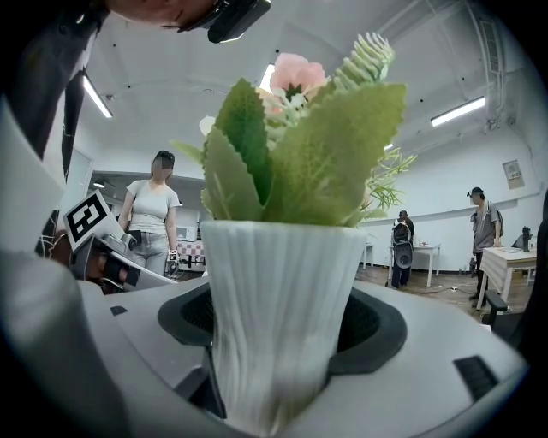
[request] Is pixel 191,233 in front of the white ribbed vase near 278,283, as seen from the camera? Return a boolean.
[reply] false
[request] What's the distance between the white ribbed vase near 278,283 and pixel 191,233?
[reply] 257.8 centimeters
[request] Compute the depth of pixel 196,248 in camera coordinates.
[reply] 171.7 centimeters
